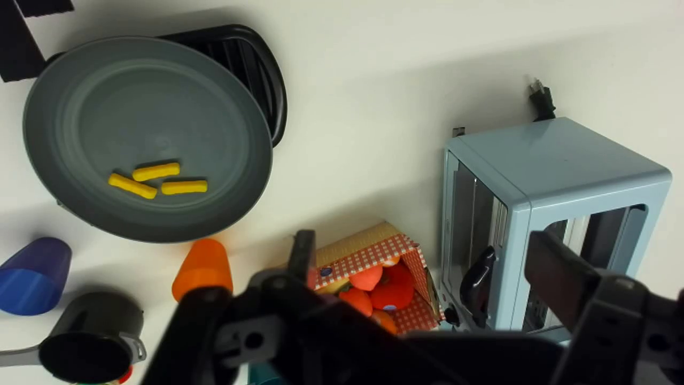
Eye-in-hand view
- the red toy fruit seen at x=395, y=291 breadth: 2.3 inches.
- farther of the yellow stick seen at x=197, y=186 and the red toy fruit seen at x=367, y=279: The red toy fruit.
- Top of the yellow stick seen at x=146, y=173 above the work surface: 2.0 inches.
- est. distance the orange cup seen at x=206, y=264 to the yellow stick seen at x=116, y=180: 5.9 inches.
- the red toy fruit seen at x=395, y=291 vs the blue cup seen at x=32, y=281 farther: The red toy fruit.
